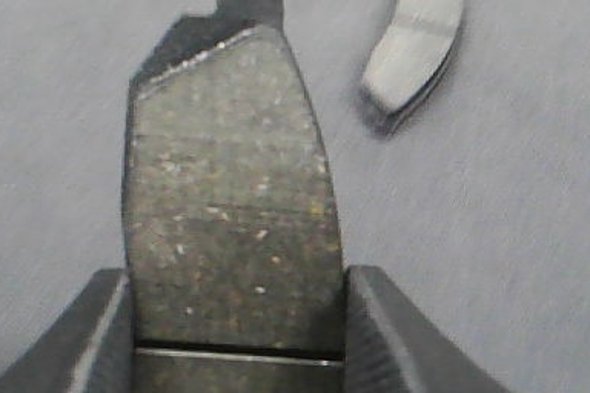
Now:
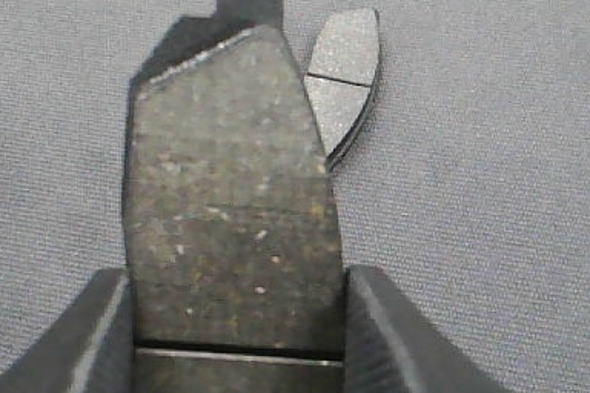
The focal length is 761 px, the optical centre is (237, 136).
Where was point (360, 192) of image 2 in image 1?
[443, 131]
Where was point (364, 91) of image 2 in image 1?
[448, 37]
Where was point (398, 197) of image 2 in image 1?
[480, 137]
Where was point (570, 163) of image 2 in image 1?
out of view
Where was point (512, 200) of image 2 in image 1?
out of view
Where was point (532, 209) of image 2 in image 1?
out of view
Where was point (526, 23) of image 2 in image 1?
out of view
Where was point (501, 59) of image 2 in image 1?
[582, 12]
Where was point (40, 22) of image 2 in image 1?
out of view
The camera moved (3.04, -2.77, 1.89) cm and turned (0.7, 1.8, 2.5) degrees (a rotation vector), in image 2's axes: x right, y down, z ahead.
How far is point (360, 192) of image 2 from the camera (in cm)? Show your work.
Match in image 1: (443, 131)
Lens distortion: small
Corrected for the turn = (443, 131) rotated by (-0.7, -1.8, -2.5) degrees = (417, 132)
Disparity in y = 132 - 192 = -60 px
Pixels from centre = 132 - 136 = -4 px
Depth = (focal length · move down - pixels from centre · move ahead) / disparity = (761 · (-2.77) - (-4) · 1.89) / (-60) = (-2107.97 - (-7.56)) / (-60) = -2100.41 / (-60) = 35.0 cm
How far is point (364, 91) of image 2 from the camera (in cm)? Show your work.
Match in image 1: (448, 37)
Lens distortion: small
Corrected for the turn = (448, 37) rotated by (-0.7, -1.8, -2.5) degrees = (418, 39)
Disparity in x = 418 - 364 = 54 px
Pixels from centre = 418 - 237 = 181 px
Depth = (focal length · move right - pixels from centre · move ahead) / disparity = (761 · 3.04 - 181 · 1.89) / 54 = (2313.44 - 342.09) / 54 = 1971.35 / 54 = 36.5 cm
